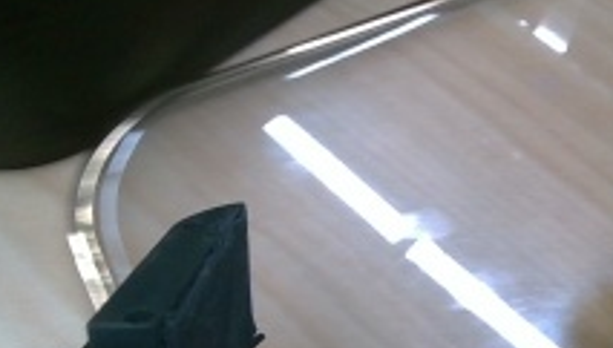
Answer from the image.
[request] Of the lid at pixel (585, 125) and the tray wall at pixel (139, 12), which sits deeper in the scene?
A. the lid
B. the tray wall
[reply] A. the lid
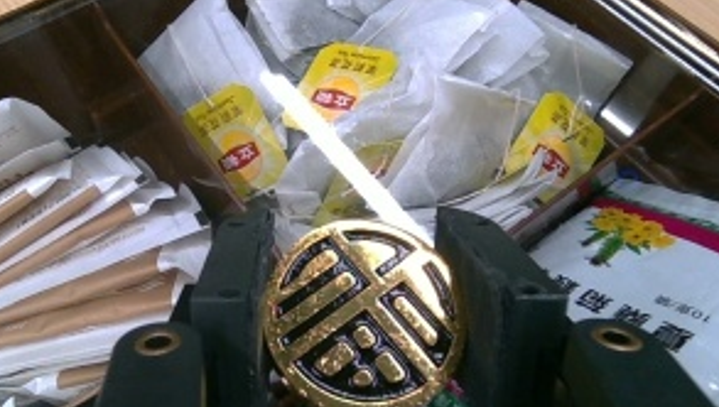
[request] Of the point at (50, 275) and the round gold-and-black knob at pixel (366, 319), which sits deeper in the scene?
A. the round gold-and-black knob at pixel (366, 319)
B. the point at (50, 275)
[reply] B. the point at (50, 275)
